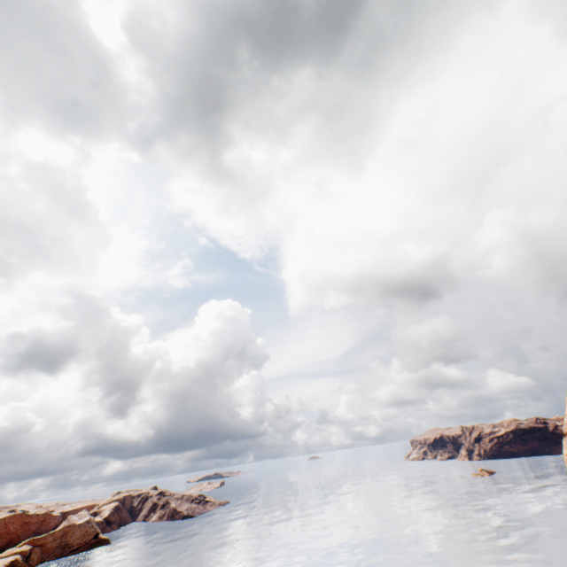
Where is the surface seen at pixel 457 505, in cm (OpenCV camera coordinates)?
(4475, 5705, 7288)

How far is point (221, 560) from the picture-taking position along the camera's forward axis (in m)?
59.8

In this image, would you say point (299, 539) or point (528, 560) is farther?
point (299, 539)

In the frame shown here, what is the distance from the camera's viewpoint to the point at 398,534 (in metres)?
59.2

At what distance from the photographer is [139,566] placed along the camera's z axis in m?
63.4

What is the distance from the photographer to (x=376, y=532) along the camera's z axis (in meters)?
62.8

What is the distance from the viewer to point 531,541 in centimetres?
4738

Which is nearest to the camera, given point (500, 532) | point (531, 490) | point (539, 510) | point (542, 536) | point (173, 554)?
point (542, 536)

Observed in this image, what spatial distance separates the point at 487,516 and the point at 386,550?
2708cm

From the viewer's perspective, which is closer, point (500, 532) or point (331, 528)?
point (500, 532)

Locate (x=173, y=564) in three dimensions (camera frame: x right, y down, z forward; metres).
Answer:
(-23.89, 60.93, 61.41)

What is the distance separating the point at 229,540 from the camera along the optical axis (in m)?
72.1

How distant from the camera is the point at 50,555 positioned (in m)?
78.1

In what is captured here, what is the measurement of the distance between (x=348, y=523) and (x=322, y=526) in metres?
6.81

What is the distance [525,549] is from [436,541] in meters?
14.1

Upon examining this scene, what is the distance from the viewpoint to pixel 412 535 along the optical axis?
57.6 meters

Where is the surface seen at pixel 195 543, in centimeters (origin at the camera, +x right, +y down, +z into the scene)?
(-2305, 6799, 7412)

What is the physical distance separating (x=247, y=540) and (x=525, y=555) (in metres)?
57.4

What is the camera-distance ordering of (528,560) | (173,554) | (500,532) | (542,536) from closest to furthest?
1. (528,560)
2. (542,536)
3. (500,532)
4. (173,554)

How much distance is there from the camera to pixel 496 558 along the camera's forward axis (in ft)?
143

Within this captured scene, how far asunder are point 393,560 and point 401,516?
27969 mm

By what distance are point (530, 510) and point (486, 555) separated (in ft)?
90.0

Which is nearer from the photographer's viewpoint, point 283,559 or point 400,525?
point 283,559
